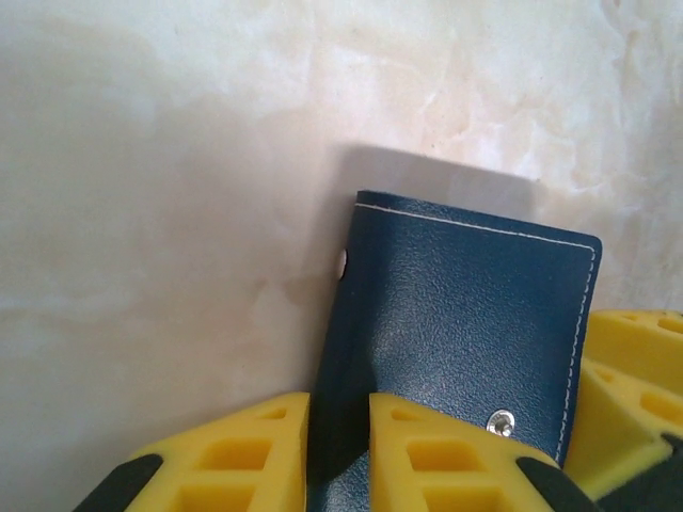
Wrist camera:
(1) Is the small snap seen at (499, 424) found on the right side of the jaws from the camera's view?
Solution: Yep
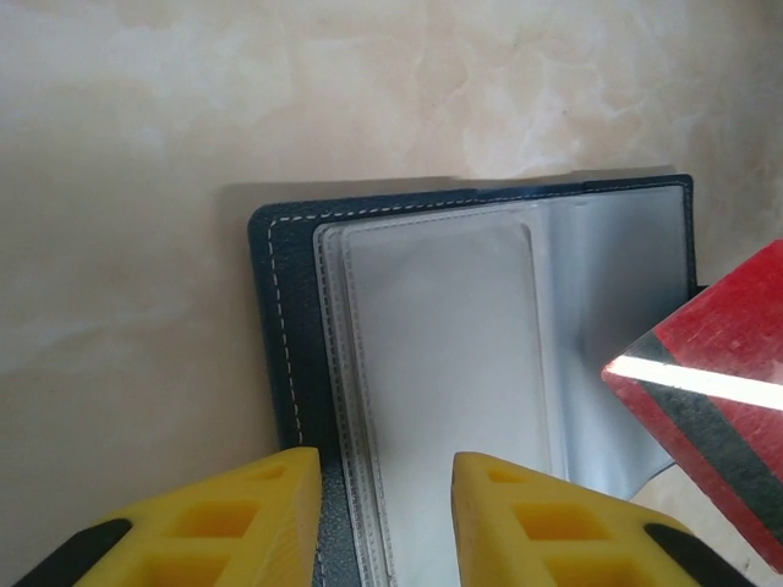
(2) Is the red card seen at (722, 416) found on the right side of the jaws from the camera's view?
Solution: Yep
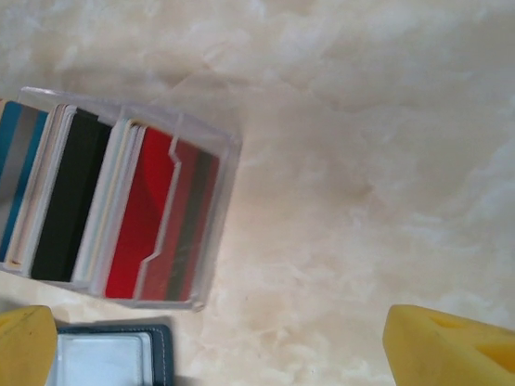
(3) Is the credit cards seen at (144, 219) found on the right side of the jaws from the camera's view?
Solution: Nope
